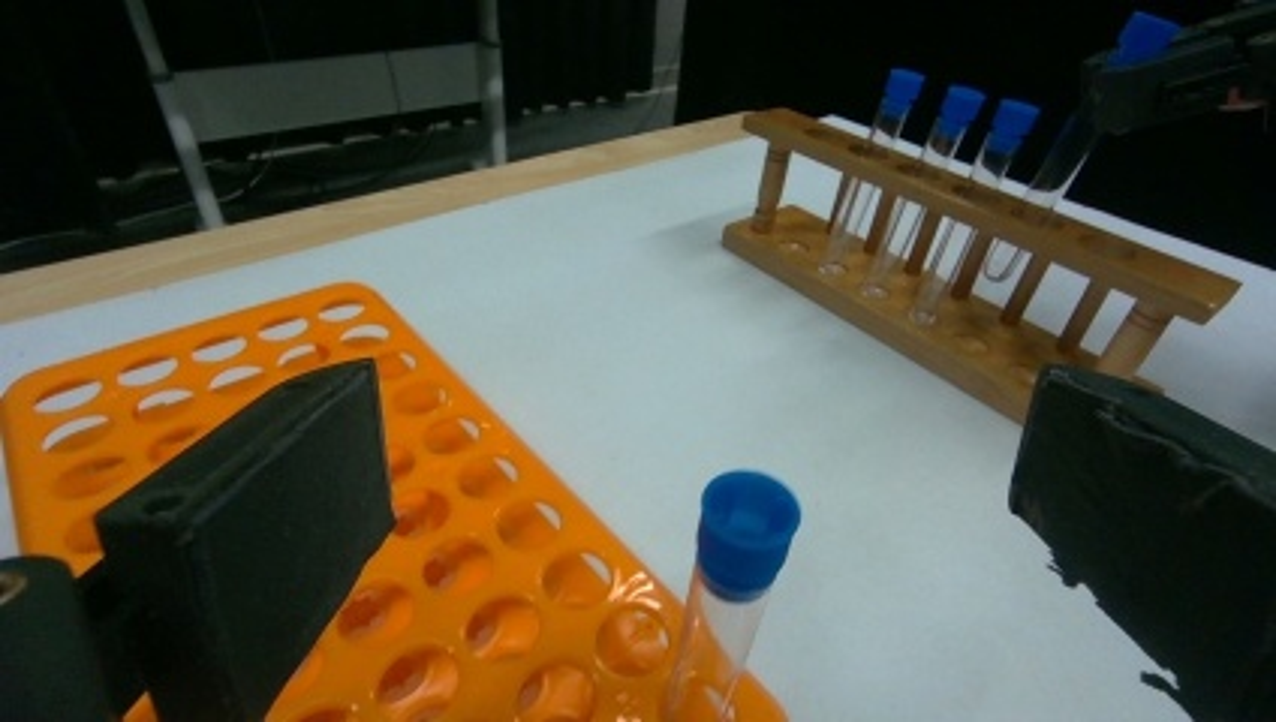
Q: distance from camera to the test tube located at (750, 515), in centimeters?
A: 10.7 cm.
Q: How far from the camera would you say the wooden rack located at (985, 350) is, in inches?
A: 13.0 in.
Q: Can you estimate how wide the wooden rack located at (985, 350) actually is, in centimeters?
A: 9.1 cm.
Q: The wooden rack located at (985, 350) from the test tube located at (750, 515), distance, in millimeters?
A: 276 mm.
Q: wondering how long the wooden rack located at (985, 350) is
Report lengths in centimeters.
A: 21.5 cm.
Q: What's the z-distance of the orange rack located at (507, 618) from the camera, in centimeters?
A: 16.9 cm.
